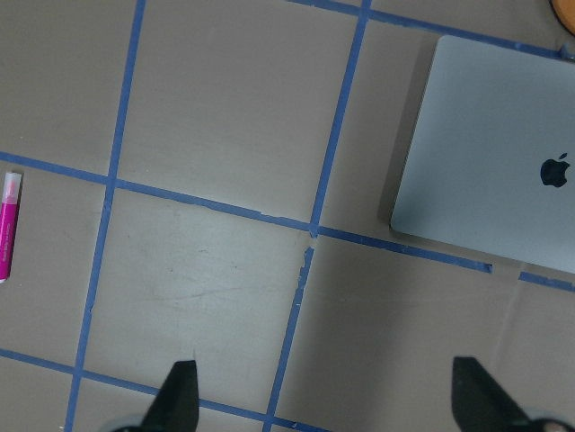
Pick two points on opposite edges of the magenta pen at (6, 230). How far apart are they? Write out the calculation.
Real span ≈ 13.2 cm
Edge pixels: (1, 282), (13, 173)
Apparent span = √((13 − 1)² + (282 − 173)²) = 110 px
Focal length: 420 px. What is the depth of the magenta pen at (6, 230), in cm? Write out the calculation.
Distance = focal length × real span ÷ apparent span = 420 × 13.2 ÷ 110 = 50.4 cm
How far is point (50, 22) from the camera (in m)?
0.469
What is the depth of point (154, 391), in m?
0.514
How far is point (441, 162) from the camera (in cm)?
45.7
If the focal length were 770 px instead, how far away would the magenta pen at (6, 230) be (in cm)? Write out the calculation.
Distance = focal length × real span ÷ apparent span = 770 × 13.2 ÷ 110 = 92.4 cm
